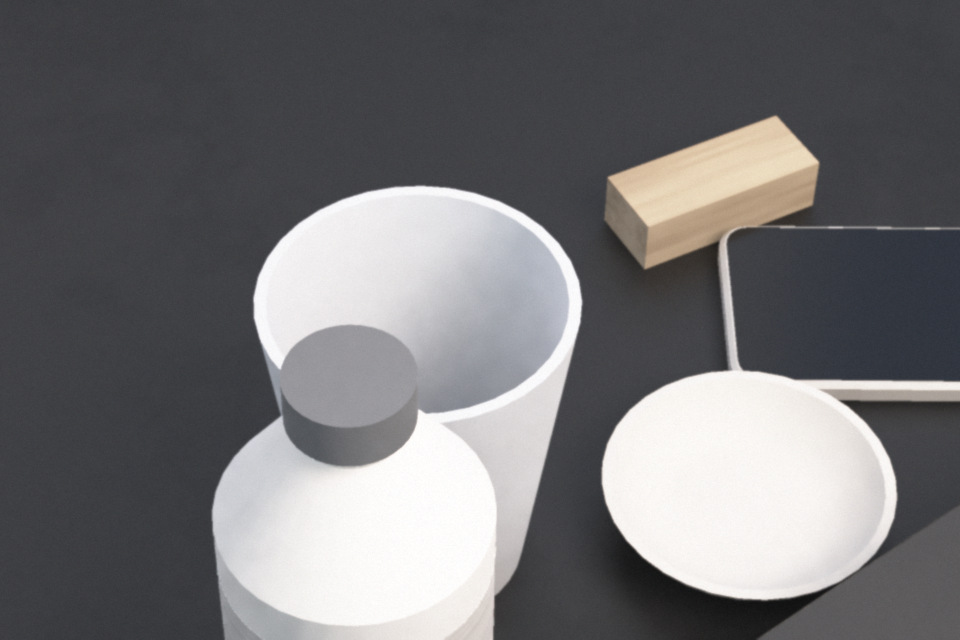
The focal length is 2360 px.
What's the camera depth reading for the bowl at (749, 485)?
68.4 centimeters.
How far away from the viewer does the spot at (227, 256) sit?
75.1 centimeters.
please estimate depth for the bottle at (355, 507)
51.7 centimeters.
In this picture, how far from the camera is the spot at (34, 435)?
69.9 centimeters.
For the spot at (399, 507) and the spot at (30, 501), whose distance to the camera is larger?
The spot at (30, 501).
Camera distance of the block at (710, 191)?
74.7 centimeters.
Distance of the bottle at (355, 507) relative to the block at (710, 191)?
26.4 centimeters.
